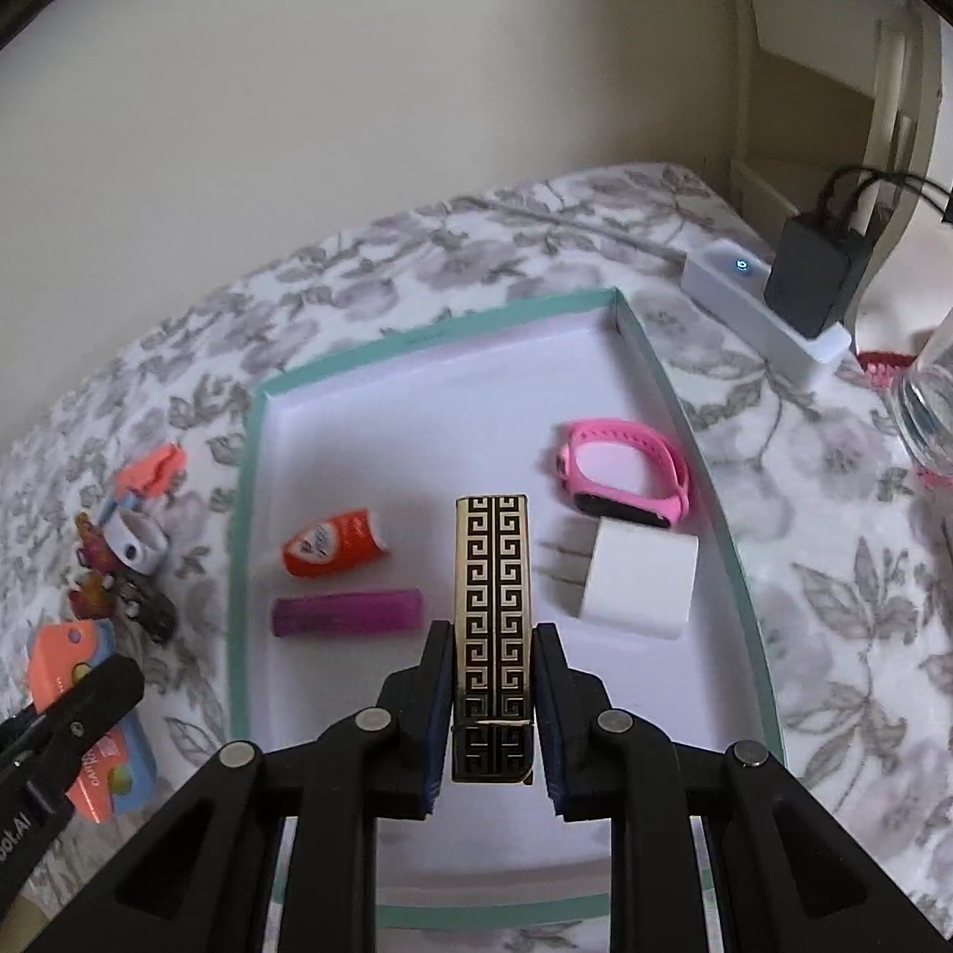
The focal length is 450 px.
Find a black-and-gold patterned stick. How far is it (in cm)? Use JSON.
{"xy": [492, 623], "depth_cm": 11.4}
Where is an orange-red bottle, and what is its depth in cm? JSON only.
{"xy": [333, 550], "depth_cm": 20.3}
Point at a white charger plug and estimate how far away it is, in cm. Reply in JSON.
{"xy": [633, 578], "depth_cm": 16.4}
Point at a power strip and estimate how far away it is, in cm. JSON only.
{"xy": [761, 312], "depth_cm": 20.6}
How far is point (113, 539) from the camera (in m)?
0.215
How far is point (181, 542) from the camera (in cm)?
25.5
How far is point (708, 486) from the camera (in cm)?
17.3
